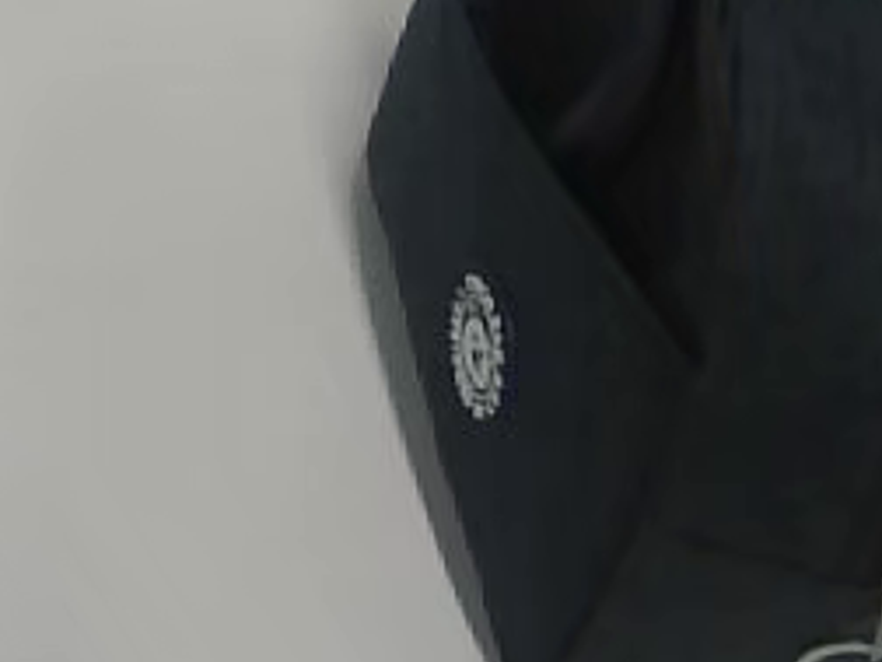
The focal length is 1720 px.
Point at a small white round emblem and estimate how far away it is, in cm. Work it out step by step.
Position in the image: (470, 334)
Opposite edges: (477, 278), (477, 418)
Span in pixels = 418 - 278 = 140 px
Physical span: about 3.3 cm
Depth = focal length * physical span / span in pixels = 1720 * 3.3 / 140 = 40.5 cm
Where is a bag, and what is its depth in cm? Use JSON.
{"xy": [775, 148], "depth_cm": 30.5}
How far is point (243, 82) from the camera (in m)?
0.570
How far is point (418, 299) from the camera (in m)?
0.444
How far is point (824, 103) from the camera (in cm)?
31.0
